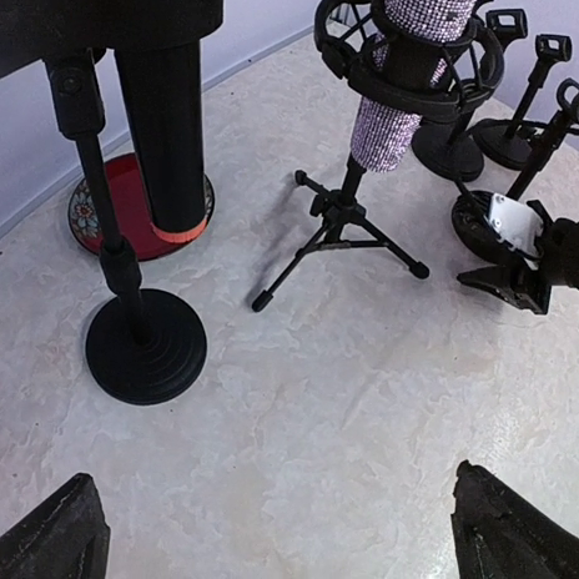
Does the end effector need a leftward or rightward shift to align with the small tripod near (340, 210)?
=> That's right.
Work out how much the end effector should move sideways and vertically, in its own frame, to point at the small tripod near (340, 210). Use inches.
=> Move 2.4 inches to the right and 1.2 inches down.
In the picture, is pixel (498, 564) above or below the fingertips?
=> In the picture, pixel (498, 564) is below the fingertips.
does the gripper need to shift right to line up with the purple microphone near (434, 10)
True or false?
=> True
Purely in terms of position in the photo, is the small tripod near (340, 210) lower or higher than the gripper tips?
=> In the photo, the small tripod near (340, 210) appears higher than the gripper tips.
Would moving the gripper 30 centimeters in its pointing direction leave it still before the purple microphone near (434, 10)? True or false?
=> False
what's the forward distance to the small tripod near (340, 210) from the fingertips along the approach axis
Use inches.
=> The small tripod near (340, 210) is 12.8 inches ahead.
